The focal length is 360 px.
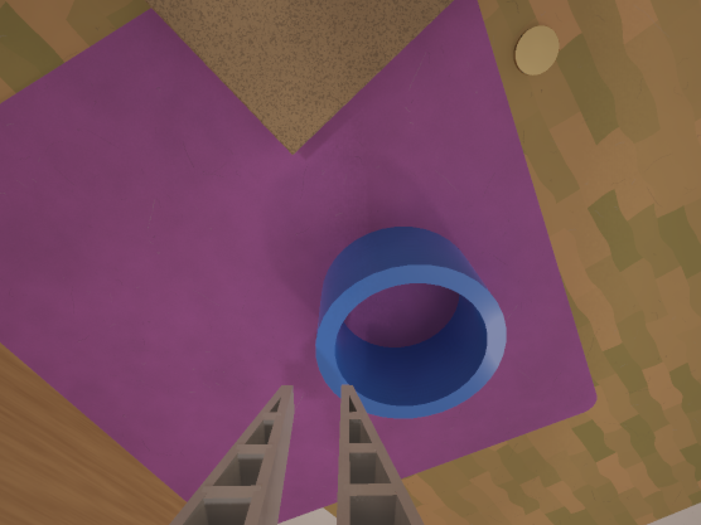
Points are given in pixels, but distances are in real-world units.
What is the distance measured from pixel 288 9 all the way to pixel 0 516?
58.3 cm

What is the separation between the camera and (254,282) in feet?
0.714

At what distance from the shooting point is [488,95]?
17.2cm

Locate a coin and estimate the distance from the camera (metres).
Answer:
(536, 50), 0.163 metres

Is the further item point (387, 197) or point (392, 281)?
point (387, 197)

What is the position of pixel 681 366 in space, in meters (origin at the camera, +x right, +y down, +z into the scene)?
(0.239, 0.075, 0.255)

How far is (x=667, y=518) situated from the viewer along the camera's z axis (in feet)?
5.473

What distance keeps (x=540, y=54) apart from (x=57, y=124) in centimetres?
23.4

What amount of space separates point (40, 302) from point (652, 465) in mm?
467

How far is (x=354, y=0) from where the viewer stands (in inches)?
5.28

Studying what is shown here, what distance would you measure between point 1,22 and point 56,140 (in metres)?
0.051

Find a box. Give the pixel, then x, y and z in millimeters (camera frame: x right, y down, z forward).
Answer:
(298, 14), at (-20, -96, 136)

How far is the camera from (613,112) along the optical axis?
0.178 meters

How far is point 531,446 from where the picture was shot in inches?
11.37

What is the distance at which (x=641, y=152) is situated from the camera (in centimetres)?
18.7

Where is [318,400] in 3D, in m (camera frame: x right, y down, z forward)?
(-0.022, 0.097, 0.261)

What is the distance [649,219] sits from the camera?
0.669ft
